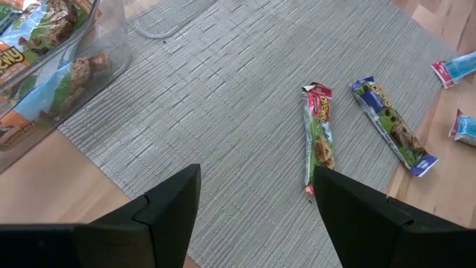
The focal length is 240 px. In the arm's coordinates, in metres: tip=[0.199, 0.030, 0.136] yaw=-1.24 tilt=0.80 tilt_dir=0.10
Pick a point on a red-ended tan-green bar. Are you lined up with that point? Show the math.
Red-ended tan-green bar: pixel (320, 134)
Spot straight below the gripper: (215, 215)
Gap right in the picture ≈ 0.119 m
Gap up in the picture ≈ 0.093 m
Picture right, in the arm's axes = (cos(yaw), sin(yaw)) = (cos(-1.24), sin(-1.24)) = (0.325, -0.946)
Picture up, in the arm's axes = (-sin(yaw), cos(yaw)) = (0.946, 0.325)
Move = gap right × picture right + gap up × picture up = 0.119 × (0.325, -0.946) + 0.093 × (0.946, 0.325) = (0.127, -0.082) m
New position = tip + move = (0.199, 0.030) + (0.127, -0.082) = (0.326, -0.052) m
Length of the move = √(0.127² + (-0.082)²) = 0.151 m
Lined up (within 0.02 m)? 0.151 ≥ 0.02, so no
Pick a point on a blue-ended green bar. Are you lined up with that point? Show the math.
Blue-ended green bar: pixel (390, 123)
Spot straight below the gripper: (215, 215)
Gap right in the picture ≈ 0.225 m
Gap up in the picture ≈ 0.118 m
Picture right, in the arm's axes = (cos(yaw), sin(yaw)) = (cos(-1.24), sin(-1.24)) = (0.325, -0.946)
Picture up, in the arm's axes = (-sin(yaw), cos(yaw)) = (0.946, 0.325)
Move = gap right × picture right + gap up × picture up = 0.225 × (0.325, -0.946) + 0.118 × (0.946, 0.325) = (0.185, -0.174) m
New position = tip + move = (0.199, 0.030) + (0.185, -0.174) = (0.384, -0.144) m
Length of the move = √(0.185² + (-0.174)²) = 0.254 m
Lined up (within 0.02 m)? 0.254 ≥ 0.02, so no
